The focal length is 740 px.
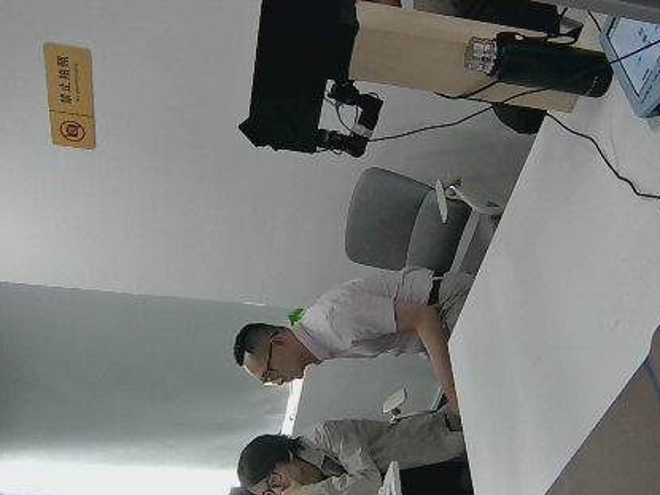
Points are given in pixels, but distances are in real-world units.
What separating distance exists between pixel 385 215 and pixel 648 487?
6.894 feet

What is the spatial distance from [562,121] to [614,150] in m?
0.202

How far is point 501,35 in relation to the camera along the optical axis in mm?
1118

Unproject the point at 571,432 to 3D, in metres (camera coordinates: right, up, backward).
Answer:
(0.382, -0.292, -1.127)

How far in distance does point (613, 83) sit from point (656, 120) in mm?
154

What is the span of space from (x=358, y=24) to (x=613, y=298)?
1.874 ft

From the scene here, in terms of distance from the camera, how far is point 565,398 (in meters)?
1.165

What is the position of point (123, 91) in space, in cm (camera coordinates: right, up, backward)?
(-72.2, 54.4, -267.0)

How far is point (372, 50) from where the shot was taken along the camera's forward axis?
3.891 feet

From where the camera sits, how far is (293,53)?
119.3 centimetres

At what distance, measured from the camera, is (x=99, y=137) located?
2.779 meters

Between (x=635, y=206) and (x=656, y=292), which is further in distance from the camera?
(x=635, y=206)

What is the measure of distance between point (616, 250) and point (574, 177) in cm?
19.9

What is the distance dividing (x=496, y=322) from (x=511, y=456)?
0.282 m

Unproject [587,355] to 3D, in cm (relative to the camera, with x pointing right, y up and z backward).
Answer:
(39.7, -16.7, -110.5)

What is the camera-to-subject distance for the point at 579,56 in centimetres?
113.5

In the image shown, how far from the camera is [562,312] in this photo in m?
1.207

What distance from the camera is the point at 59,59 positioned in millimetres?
2588

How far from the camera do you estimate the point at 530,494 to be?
1.246 m
